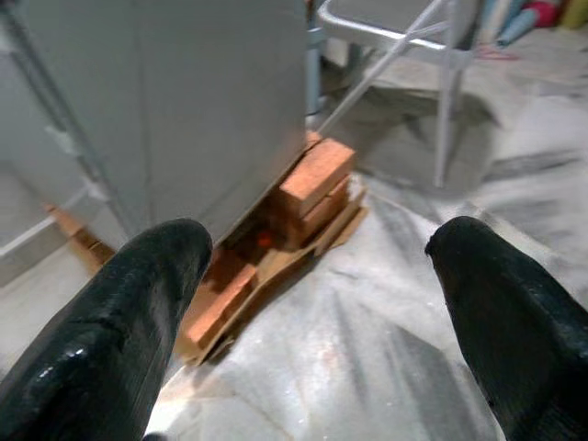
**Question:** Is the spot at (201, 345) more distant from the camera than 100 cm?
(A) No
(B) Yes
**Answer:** A

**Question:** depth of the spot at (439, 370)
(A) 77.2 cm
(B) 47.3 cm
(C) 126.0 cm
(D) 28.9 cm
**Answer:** A

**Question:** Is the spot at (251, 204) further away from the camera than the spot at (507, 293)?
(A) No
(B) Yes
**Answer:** B

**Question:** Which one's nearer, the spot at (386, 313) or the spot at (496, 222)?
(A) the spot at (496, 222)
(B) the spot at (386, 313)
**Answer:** B

